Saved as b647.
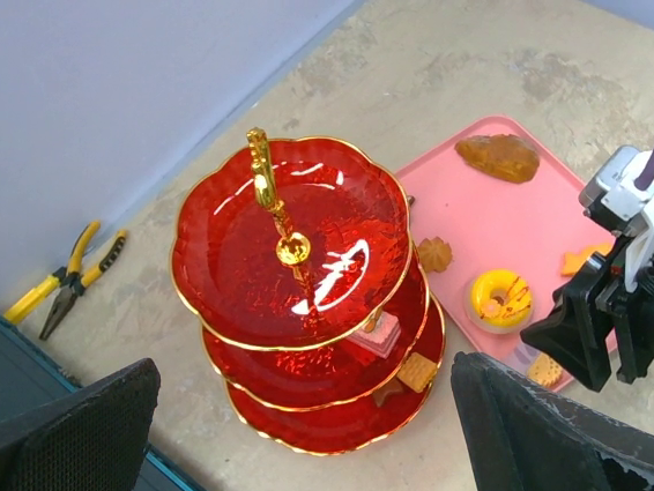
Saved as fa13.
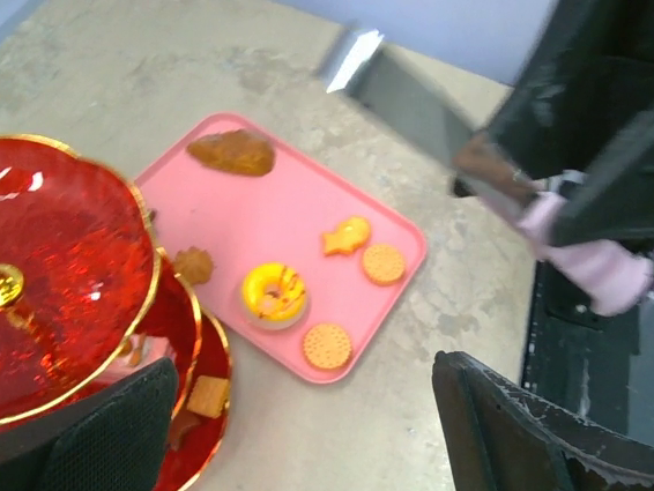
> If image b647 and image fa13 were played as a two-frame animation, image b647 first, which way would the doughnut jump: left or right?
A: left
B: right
A
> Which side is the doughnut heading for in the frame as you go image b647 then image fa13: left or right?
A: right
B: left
B
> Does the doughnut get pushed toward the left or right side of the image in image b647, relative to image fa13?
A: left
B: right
B
